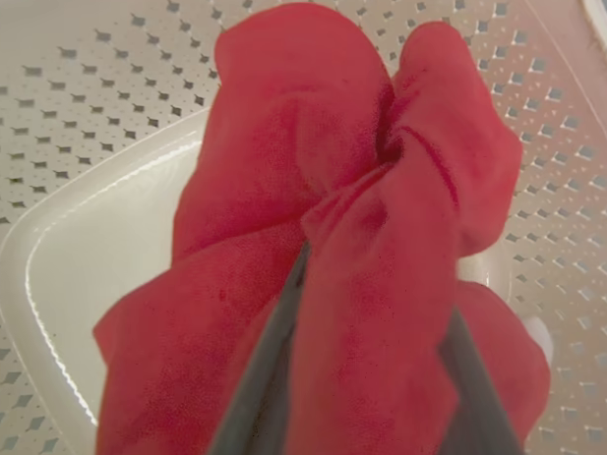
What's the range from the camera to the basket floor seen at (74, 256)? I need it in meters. 0.284 m, roughly.
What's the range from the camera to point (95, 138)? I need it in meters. 0.230 m, roughly.
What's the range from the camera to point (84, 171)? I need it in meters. 0.254 m, roughly.
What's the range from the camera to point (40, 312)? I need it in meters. 0.272 m, roughly.
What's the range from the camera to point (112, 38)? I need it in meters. 0.170 m, roughly.
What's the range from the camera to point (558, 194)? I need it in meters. 0.220 m, roughly.
